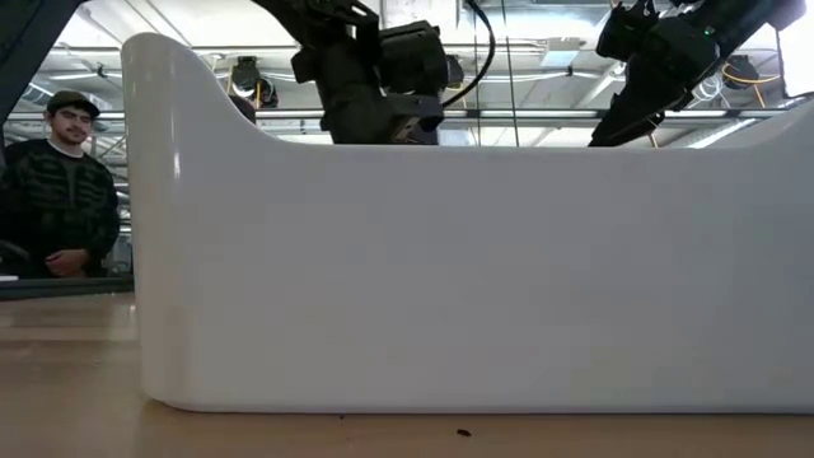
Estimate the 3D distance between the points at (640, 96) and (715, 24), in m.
0.093
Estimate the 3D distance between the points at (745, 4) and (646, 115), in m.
0.133
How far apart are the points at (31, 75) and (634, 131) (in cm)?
62.2
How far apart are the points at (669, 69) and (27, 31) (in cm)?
58.8
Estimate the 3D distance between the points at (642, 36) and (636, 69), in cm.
3.5
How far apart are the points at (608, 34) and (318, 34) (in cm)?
29.3
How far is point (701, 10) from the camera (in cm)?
39.7
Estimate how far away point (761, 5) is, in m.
0.380
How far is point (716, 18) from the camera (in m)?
0.386
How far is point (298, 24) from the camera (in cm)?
42.5
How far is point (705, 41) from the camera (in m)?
0.330
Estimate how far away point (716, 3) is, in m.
0.390
